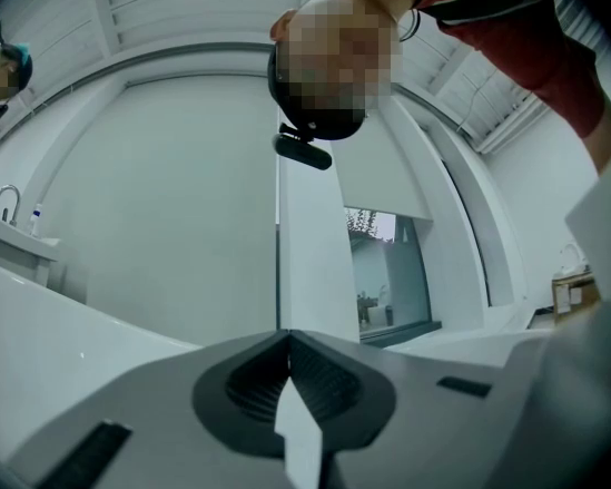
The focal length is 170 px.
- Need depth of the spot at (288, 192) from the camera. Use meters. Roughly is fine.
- It's roughly 0.57 meters from the lens.
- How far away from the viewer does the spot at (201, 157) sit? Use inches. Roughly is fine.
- The depth is 28 inches.
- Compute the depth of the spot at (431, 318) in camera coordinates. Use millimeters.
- Looks like 986 millimeters.
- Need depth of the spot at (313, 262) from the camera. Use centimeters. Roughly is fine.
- Looks like 51 centimeters.
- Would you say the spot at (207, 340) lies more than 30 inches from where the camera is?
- Nope
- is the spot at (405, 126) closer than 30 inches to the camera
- Nope
